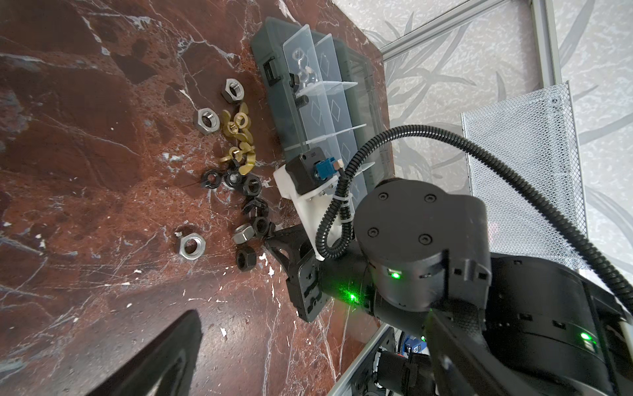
> Using depth, how far is the box at pixel (x=274, y=68) from the spot at (x=448, y=321), in metres?
0.305 metres
> depth from camera for the spot at (x=187, y=243)
(Unit: metres)
0.225 metres
> I need to know which is nearer the camera, the box at pixel (x=274, y=68) or the spot at (x=532, y=56).
The box at pixel (x=274, y=68)
> Which has more distance from the camera: the spot at (x=511, y=76) or the spot at (x=289, y=174)?
The spot at (x=511, y=76)
> Compare the spot at (x=184, y=124) with the spot at (x=448, y=321): which one is closer to the camera?
The spot at (x=448, y=321)
